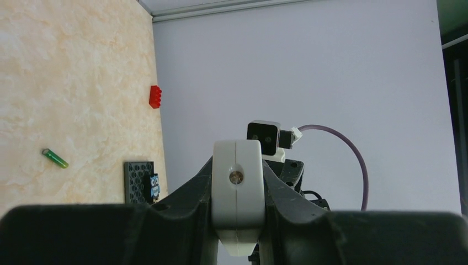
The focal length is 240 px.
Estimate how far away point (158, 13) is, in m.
0.825
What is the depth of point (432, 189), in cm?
76.4
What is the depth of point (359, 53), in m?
0.784
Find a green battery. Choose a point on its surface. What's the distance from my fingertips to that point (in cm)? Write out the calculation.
Where the fingertips would meet: pixel (237, 163), depth ≈ 14.9 cm
Green battery: pixel (47, 153), depth ≈ 34.8 cm
Forward = object depth - fingertip depth = 34.8 - 14.9 = 19.9 cm
Right of the fingertips ≈ -28.1 cm
Down from the fingertips ≈ 1.1 cm
Total distance = sqrt(forward^2 + right^2 + down^2) = sqrt(19.9^2 + (-28.1)^2 + 1.1^2) = 34.5 cm
